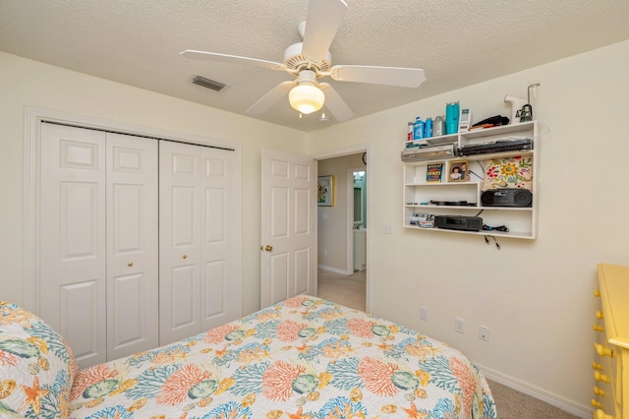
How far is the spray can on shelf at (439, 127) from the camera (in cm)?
226.2
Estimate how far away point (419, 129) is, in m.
2.371
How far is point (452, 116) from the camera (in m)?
2.197
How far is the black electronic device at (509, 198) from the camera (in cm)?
192.1
